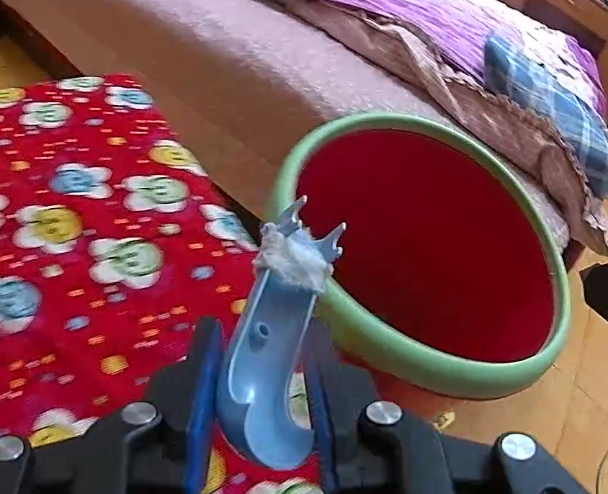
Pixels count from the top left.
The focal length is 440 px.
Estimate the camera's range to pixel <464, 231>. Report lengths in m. 0.41 m
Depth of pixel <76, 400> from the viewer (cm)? 18 cm
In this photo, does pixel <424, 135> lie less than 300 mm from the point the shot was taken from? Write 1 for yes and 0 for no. 0
